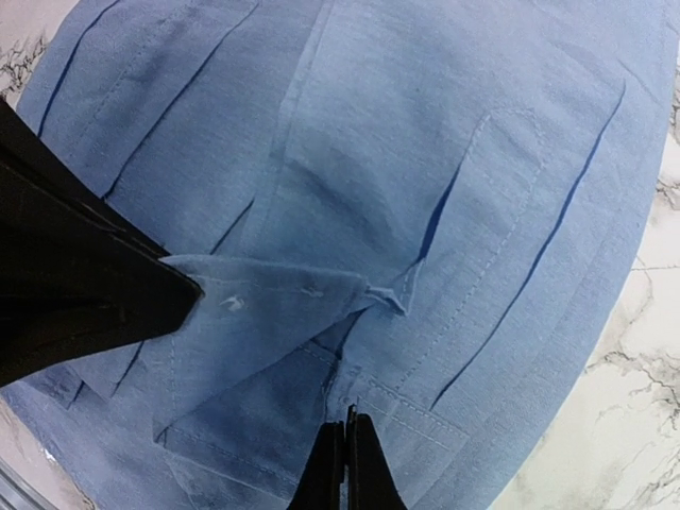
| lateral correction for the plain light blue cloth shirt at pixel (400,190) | right |
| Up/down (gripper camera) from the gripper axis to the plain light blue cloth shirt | up |
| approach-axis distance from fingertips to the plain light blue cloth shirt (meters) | 0.05 |
